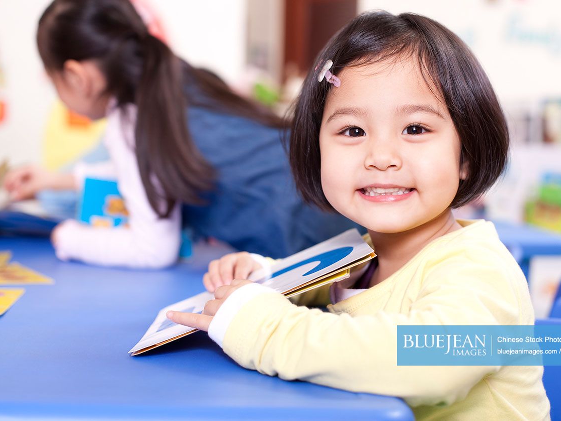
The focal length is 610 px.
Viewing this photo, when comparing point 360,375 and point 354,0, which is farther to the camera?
point 354,0

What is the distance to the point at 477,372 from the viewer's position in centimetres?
48

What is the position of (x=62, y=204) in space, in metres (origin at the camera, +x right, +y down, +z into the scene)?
(-0.52, -0.02, 1.46)

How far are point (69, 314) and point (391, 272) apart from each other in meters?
0.39

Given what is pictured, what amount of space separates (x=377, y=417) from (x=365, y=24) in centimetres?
42

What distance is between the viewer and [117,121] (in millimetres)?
1143

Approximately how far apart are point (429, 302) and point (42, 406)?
310 mm

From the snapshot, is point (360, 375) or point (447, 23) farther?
point (447, 23)

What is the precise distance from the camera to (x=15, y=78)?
200 centimetres

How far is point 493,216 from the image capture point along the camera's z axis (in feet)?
7.77

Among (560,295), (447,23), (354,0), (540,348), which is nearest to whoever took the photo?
(540,348)

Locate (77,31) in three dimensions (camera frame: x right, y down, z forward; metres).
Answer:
(-0.38, -0.34, 1.15)

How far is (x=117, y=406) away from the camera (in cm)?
44

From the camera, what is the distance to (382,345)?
18.5 inches

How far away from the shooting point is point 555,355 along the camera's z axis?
0.68 metres

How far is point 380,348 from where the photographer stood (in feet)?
1.54

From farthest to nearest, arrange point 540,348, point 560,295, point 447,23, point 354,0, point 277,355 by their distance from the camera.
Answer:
point 354,0 → point 447,23 → point 560,295 → point 540,348 → point 277,355

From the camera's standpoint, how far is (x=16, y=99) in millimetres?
2016

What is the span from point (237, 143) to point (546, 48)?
1557 mm

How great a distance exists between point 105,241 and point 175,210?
0.14m

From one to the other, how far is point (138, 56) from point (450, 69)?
2.44ft

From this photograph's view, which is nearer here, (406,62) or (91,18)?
(406,62)

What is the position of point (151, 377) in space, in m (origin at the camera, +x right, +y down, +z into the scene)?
(-0.11, 0.14, 0.51)
